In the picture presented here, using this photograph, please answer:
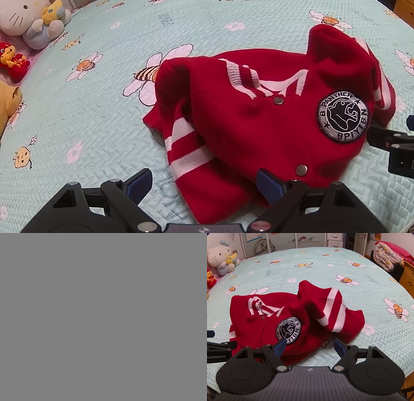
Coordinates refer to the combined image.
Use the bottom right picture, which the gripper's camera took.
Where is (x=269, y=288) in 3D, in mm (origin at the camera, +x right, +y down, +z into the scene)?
(-219, -154, 462)

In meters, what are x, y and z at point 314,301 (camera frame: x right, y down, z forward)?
(0.006, -0.029, 0.174)

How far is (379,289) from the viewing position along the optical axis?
0.45 m

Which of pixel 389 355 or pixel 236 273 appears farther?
pixel 236 273

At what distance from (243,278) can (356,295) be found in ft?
2.71

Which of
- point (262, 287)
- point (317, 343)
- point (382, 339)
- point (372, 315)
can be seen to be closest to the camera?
point (317, 343)

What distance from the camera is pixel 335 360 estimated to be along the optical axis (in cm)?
22.4

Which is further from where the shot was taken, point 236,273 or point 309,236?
point 309,236

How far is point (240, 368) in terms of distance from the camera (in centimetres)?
4.8

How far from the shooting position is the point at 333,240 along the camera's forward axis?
1.74 meters

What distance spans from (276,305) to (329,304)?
0.600 ft

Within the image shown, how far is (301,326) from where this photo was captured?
6.98 inches

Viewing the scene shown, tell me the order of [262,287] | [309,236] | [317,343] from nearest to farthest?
[317,343] < [262,287] < [309,236]

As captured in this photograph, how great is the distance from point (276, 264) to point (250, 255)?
200.9cm

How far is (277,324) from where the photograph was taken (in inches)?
8.33

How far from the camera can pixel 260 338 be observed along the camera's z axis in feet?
0.62

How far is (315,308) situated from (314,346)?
85 mm

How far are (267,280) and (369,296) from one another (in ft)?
1.92

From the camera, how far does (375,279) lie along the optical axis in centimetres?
53.3

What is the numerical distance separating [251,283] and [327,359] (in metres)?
0.62

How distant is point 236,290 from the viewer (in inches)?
19.58

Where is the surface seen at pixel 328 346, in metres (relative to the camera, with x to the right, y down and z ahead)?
(0.047, 0.077, 0.251)

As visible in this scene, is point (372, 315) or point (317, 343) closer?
point (317, 343)
